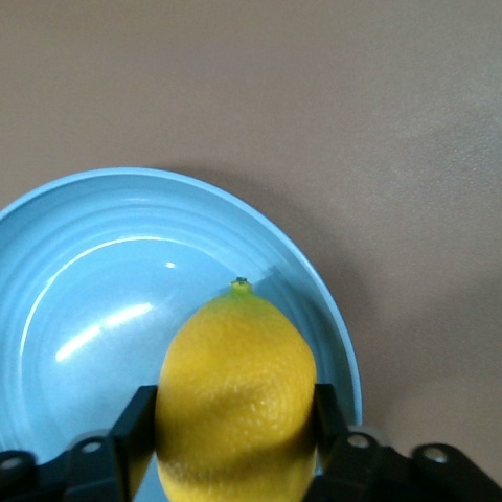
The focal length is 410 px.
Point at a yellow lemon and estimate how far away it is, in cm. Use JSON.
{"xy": [235, 387], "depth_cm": 12.8}
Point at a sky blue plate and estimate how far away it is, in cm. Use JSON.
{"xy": [40, 314], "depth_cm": 19.3}
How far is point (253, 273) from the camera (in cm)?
17.7
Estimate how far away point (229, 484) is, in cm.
12.2
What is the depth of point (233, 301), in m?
0.152
